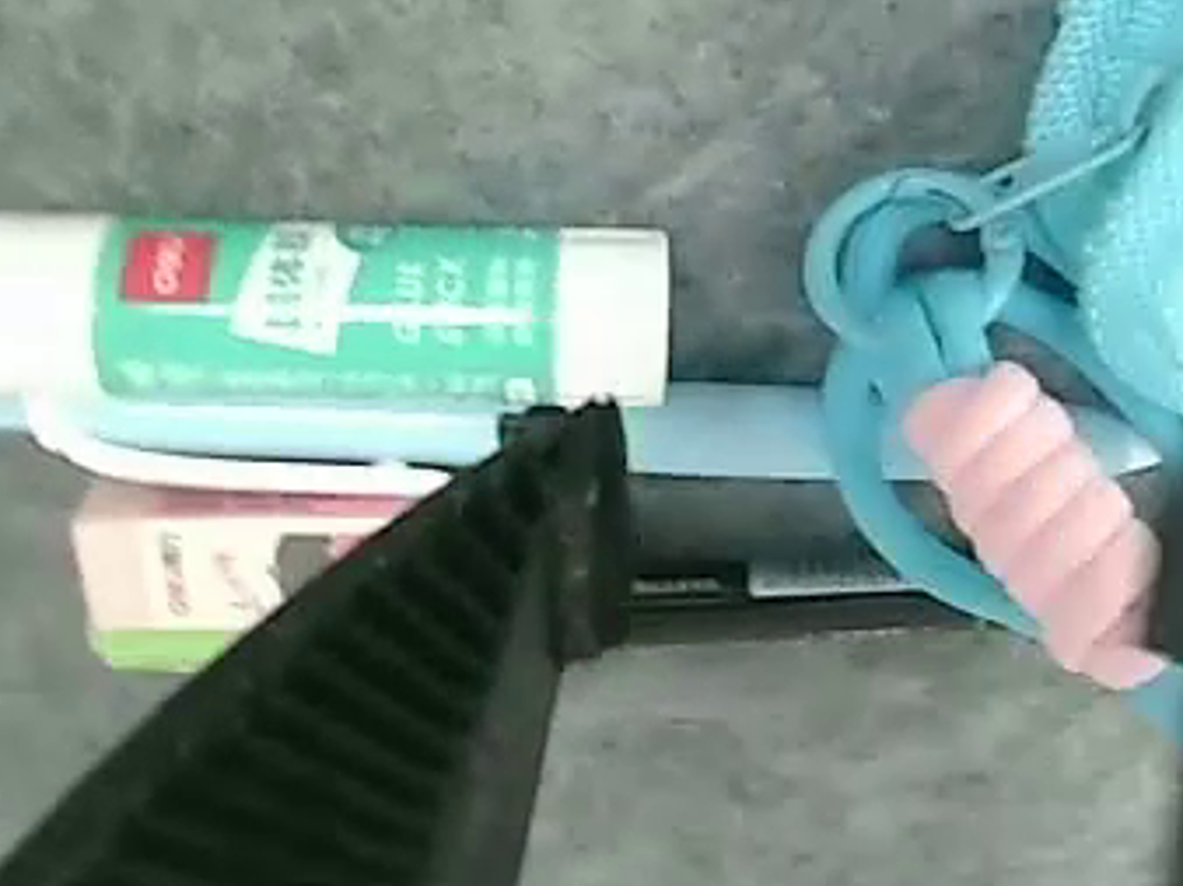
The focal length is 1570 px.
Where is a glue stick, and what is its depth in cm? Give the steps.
Position in the image: (40, 306)
Edges: (269, 396), (273, 221)
Span in pixels = √((273 − 269)² + (396 − 221)²) = 175 px
Real span ≈ 1.9 cm
Distance from the camera = focal length × real span ÷ span in pixels = 1570 × 1.9 ÷ 175 = 17.0 cm
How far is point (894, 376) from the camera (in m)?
0.172
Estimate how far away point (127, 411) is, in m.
0.171
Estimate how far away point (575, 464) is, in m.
0.123
